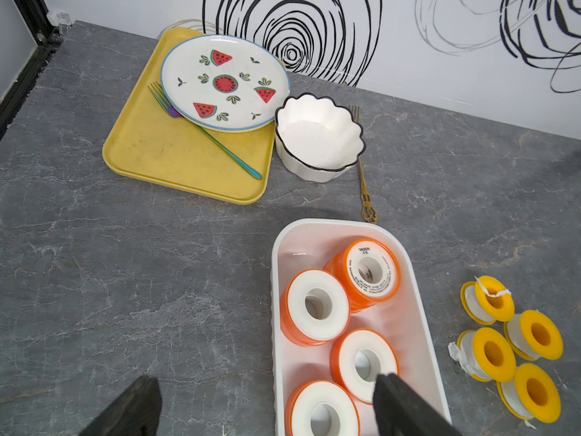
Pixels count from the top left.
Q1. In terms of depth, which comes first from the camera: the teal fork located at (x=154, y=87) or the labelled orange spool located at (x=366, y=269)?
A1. the labelled orange spool

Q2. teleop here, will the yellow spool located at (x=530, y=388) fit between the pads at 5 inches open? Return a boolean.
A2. true

